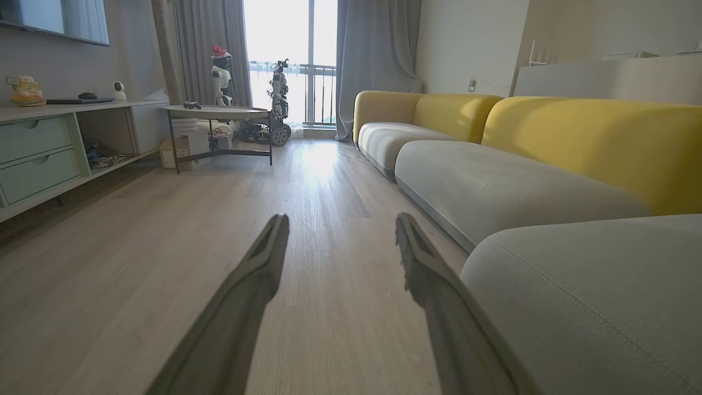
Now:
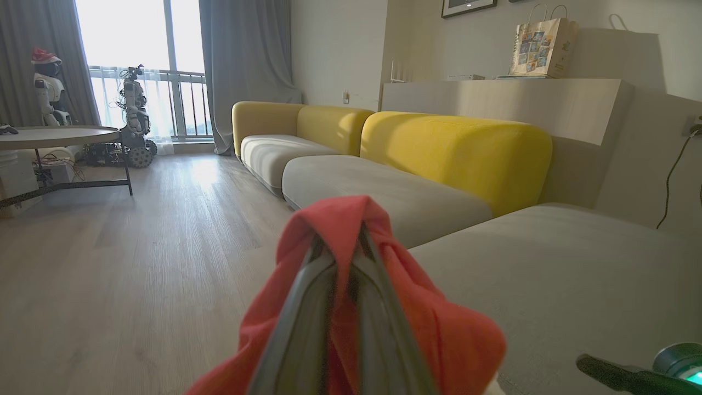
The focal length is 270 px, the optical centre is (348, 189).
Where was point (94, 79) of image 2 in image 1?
[252, 72]
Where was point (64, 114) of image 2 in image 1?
[229, 98]
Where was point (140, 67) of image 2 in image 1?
[286, 61]
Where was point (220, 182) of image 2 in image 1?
[338, 162]
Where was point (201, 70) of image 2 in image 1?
[333, 64]
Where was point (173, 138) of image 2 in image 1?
[304, 124]
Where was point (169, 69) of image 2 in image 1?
[307, 63]
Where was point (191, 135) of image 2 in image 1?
[318, 122]
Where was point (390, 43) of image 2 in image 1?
[531, 22]
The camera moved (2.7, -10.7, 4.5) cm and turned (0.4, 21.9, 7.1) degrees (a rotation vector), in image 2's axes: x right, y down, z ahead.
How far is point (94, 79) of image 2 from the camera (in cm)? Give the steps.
Match in image 1: (252, 72)
Lens distortion: too large to triangulate
Estimated depth: about 266.2 cm
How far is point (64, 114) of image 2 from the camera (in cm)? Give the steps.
Match in image 1: (229, 98)
Lens distortion: too large to triangulate
Estimated depth: about 231.0 cm
